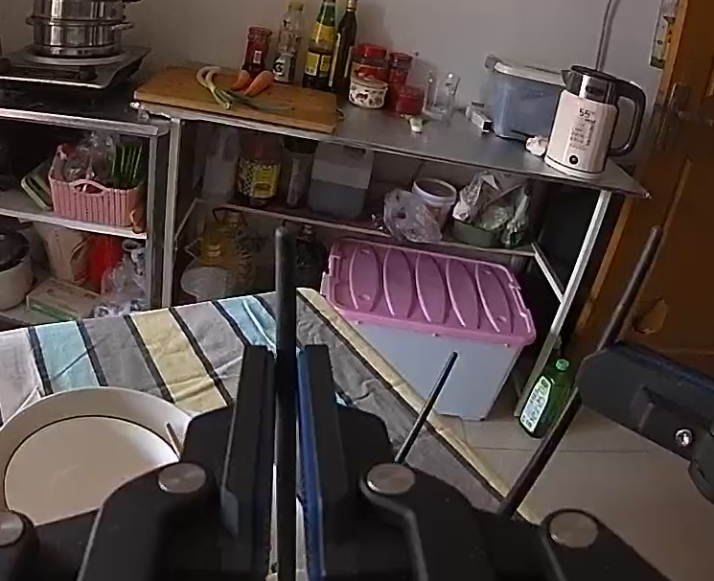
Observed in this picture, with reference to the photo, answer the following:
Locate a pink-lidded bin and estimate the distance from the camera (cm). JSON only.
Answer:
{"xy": [422, 327], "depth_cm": 139.4}

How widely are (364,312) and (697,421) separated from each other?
1255mm

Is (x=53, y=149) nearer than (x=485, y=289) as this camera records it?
Yes

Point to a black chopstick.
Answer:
(285, 289)

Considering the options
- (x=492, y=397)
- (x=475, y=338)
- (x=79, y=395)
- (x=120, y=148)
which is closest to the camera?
(x=79, y=395)

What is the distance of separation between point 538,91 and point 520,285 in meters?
0.575

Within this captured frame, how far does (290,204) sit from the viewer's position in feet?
5.309

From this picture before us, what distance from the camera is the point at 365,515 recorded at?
82 millimetres

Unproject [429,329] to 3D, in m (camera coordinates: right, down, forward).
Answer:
(0.173, 0.094, 1.397)

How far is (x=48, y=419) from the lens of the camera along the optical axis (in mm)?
353

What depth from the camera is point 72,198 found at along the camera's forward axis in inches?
48.68

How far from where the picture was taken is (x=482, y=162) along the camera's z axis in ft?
4.115

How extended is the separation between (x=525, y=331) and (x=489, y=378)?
15.3 cm

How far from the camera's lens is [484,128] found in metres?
1.496

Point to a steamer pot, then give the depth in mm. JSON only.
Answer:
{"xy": [81, 15], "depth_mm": 1156}

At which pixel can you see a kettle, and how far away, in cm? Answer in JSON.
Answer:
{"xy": [589, 121], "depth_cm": 120.7}

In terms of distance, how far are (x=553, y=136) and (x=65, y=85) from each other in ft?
3.640

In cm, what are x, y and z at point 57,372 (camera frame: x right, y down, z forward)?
(-27.1, 8.2, 49.0)

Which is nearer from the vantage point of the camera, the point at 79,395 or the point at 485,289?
the point at 79,395

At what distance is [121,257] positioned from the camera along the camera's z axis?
4.917 feet

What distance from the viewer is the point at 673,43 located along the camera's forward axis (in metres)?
1.217
